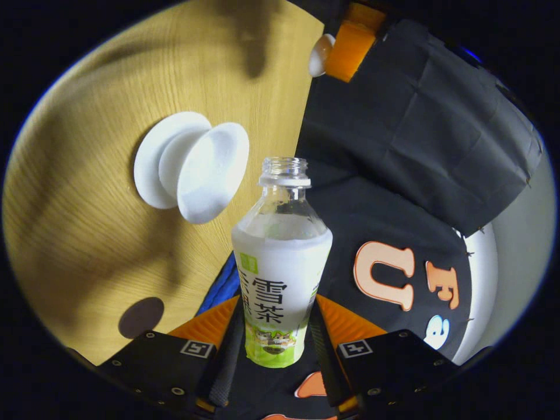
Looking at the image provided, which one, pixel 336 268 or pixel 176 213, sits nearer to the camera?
pixel 176 213

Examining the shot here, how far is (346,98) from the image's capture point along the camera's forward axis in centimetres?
68.5

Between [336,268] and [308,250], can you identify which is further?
[336,268]

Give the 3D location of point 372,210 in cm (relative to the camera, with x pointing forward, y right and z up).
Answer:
(79.2, 42.6, 0.1)

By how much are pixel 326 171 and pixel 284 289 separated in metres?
0.92

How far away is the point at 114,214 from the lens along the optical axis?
91mm

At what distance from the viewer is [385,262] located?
0.61 meters

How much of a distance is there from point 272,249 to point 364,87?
3.337ft

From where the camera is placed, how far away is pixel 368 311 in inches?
18.20

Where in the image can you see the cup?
[210, 172]

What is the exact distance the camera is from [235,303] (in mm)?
112

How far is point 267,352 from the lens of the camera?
0.10 metres

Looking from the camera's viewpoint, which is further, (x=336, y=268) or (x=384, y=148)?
(x=384, y=148)

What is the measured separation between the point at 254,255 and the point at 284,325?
57 millimetres

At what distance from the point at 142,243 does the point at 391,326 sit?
0.70 metres

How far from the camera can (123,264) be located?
110 millimetres

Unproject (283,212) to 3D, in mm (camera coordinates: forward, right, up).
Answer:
(87, 2, -1)

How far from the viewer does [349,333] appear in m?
0.07

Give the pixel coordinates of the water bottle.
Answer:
[279, 274]
